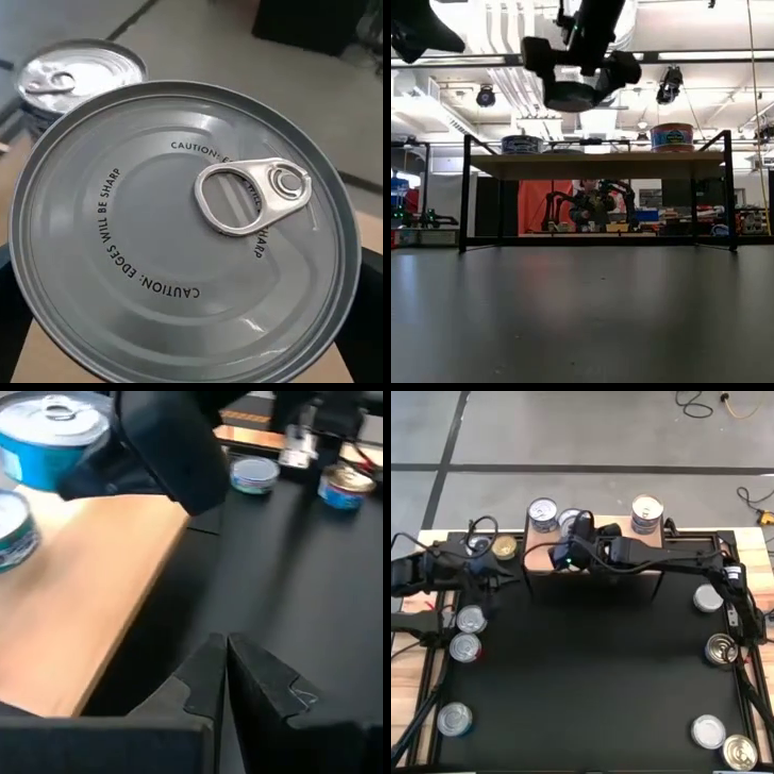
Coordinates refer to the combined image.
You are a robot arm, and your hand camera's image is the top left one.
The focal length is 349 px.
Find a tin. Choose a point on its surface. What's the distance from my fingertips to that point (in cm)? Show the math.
Where the fingertips would meet: pixel (182, 249), depth ≈ 10.9 cm
Tin: pixel (181, 230), depth ≈ 8.5 cm
Forward = object depth - fingertip depth = 8.5 - 10.9 = -2.4 cm
Right of the fingertips ≈ -0.3 cm
Down from the fingertips ≈ -0.9 cm
Total distance = √(forward² + right² + down²) = √((-2.4)² + (-0.3)² + (-0.9)²) = 2.6 cm
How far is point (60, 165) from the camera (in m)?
0.091
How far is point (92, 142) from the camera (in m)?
0.095
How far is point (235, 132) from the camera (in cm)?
10.0
